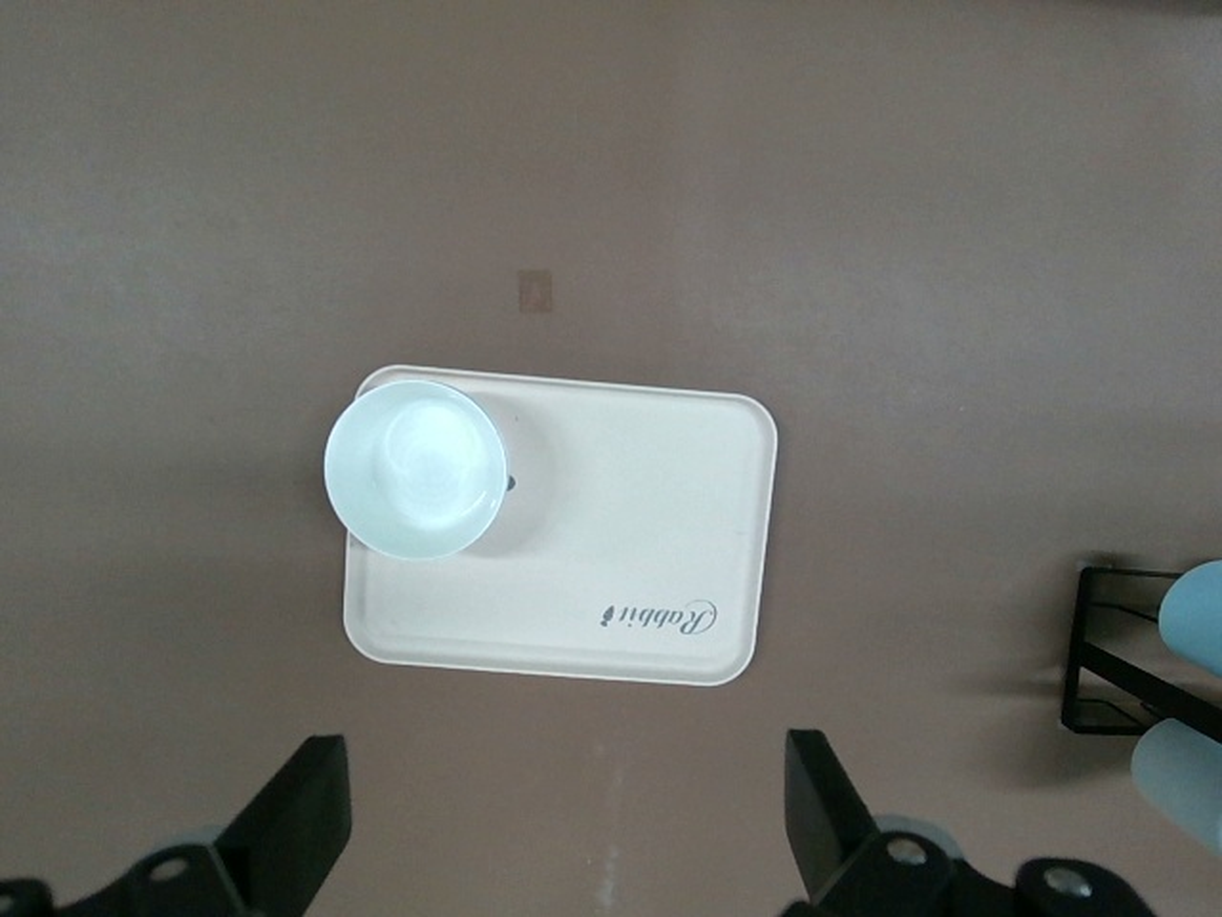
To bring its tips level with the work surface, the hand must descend 39 centimeters.
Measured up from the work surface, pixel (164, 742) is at 0 centimeters.
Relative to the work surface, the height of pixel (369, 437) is 4 centimeters.
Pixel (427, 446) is 2 centimeters above the work surface.
